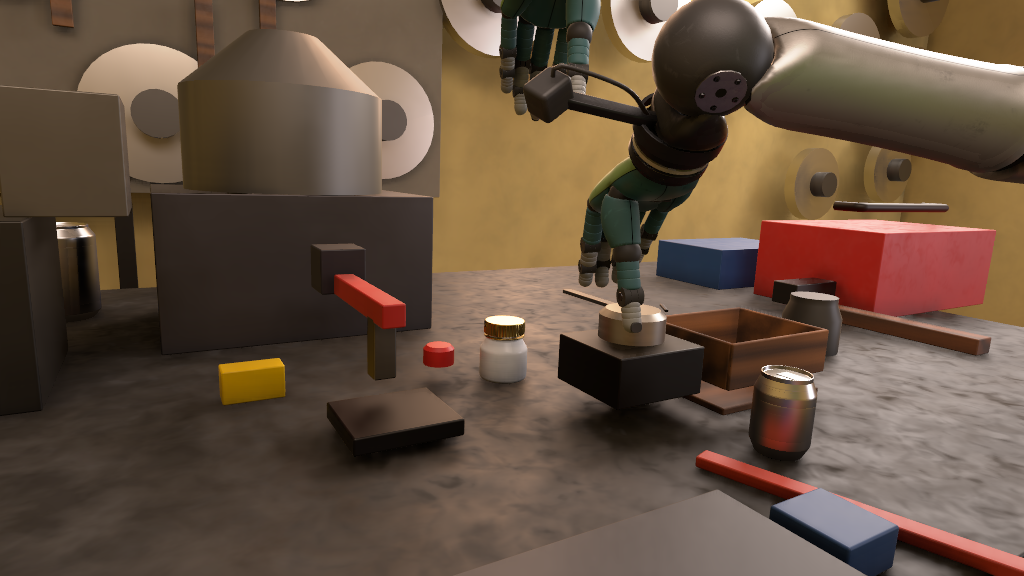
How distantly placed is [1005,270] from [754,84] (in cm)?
431.9

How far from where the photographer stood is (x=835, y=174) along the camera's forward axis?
10.955 ft

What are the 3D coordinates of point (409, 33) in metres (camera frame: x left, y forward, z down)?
(0.345, 2.065, -0.857)

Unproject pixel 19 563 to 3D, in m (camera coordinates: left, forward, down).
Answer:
(0.293, 0.365, 0.164)

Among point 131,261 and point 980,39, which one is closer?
point 131,261

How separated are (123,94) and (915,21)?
3903 mm

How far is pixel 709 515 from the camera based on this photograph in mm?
391

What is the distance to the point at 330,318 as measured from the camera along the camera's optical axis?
85.7 cm

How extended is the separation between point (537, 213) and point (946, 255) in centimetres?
168.5

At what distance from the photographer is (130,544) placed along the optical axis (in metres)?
0.39

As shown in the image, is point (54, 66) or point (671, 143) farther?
point (54, 66)

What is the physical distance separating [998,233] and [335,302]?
167.52 inches

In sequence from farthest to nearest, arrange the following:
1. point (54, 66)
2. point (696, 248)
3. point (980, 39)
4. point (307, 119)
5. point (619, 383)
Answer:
point (980, 39) → point (54, 66) → point (696, 248) → point (307, 119) → point (619, 383)

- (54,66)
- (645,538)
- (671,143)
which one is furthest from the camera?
(54,66)

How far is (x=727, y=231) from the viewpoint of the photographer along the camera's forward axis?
10.912 ft

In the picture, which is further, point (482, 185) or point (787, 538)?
point (482, 185)

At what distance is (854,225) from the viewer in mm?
1260

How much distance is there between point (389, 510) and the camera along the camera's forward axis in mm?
437

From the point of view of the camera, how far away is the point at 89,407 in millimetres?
595

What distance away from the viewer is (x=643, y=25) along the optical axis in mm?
2518

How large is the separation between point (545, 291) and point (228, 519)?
905mm

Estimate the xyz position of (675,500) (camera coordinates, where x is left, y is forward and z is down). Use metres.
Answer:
(-0.124, 0.466, 0.161)

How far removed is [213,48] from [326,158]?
1.23m
